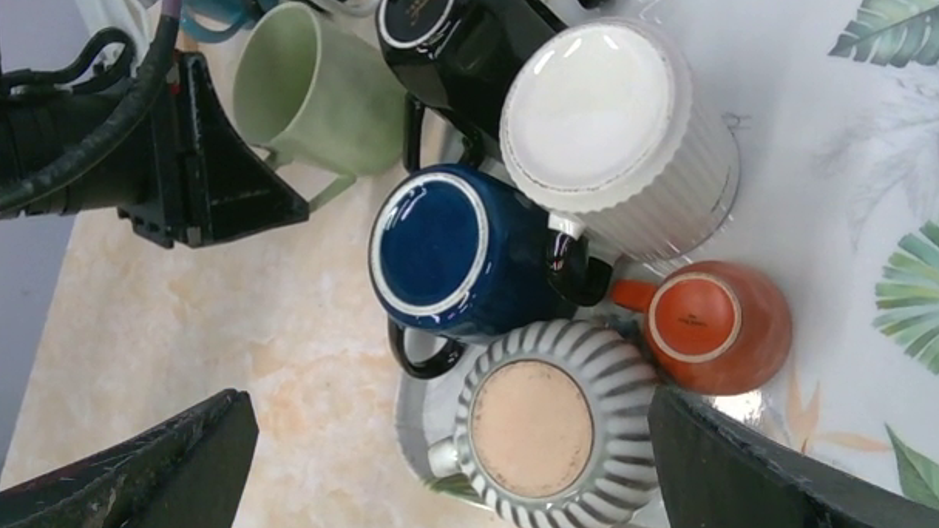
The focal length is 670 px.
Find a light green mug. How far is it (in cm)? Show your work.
Position in the image: (315, 87)
Opposite edges: (250, 34), (384, 169)
Size in the image = √((384 − 250)² + (169 − 34)²) = 190 px
Physical size ≈ 11.6 cm
Distance from the camera = focal length × physical size ÷ size in the image = 670 × 11.6 ÷ 190 = 40.9 cm
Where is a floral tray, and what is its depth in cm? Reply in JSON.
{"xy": [893, 56], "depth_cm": 30.4}
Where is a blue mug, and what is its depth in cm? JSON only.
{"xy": [456, 243], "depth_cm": 31.3}
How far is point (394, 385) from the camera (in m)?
0.433
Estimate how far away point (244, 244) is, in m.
0.531
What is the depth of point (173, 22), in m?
0.304
